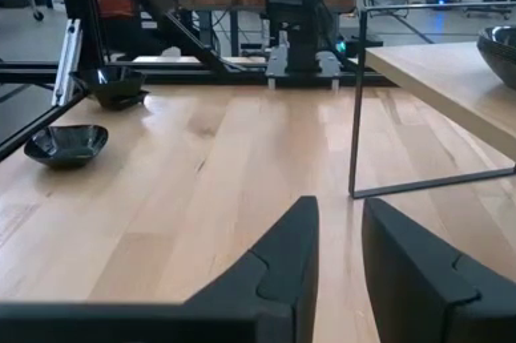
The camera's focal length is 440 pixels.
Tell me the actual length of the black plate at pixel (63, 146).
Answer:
Approx. 9.1 cm.
